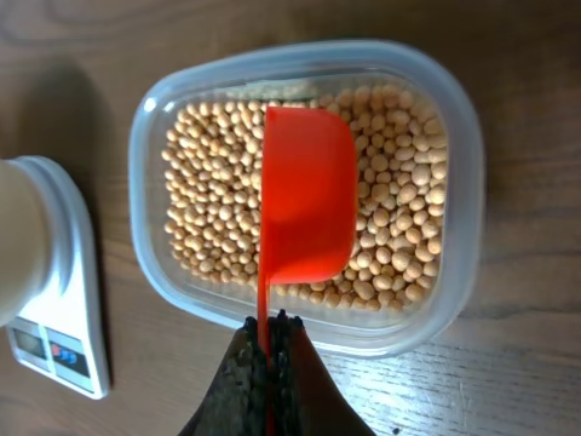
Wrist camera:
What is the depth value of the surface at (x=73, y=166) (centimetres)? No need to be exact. The surface at (x=73, y=166) sits about 34 cm away.
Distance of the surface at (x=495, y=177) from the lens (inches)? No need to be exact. The camera is 7 in from the surface at (x=495, y=177).
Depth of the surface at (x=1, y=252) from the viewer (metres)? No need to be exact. Depth: 0.26 m.
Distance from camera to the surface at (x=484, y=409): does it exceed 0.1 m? Yes.
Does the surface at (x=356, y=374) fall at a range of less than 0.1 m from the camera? No.
